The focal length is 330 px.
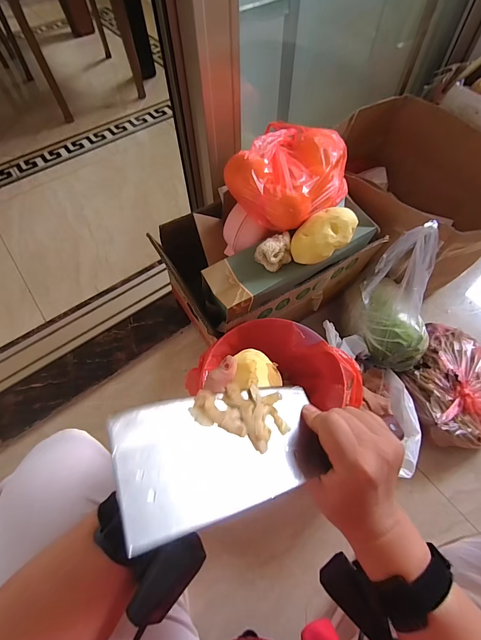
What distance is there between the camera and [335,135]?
65.2 cm

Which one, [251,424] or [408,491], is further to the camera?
[408,491]

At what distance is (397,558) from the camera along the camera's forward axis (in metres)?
0.27

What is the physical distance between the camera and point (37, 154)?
4.285ft

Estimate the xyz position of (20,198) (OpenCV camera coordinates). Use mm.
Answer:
(-795, -441, 1179)

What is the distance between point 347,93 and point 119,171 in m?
0.88

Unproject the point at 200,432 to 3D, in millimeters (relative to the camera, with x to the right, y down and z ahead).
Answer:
(-30, 84, 244)

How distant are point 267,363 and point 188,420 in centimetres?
11.8

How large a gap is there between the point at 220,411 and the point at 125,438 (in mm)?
76

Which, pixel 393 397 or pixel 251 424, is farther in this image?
pixel 393 397

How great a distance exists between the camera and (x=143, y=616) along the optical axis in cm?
25.9

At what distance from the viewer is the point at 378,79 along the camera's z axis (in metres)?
1.09

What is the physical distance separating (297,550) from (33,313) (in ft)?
2.97

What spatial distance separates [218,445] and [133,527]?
0.253ft

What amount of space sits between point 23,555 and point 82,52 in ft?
7.96

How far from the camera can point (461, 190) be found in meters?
0.89

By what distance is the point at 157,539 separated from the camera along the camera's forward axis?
0.624 feet

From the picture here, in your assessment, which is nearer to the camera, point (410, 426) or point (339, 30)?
point (410, 426)

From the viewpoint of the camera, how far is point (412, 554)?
0.890ft

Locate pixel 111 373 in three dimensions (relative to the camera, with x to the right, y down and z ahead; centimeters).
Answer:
(-33.4, 13.9, 84.3)

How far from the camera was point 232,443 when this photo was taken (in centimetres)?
25.0

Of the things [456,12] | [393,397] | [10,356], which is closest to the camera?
[393,397]

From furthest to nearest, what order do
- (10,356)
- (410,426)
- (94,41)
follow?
(94,41) > (10,356) > (410,426)
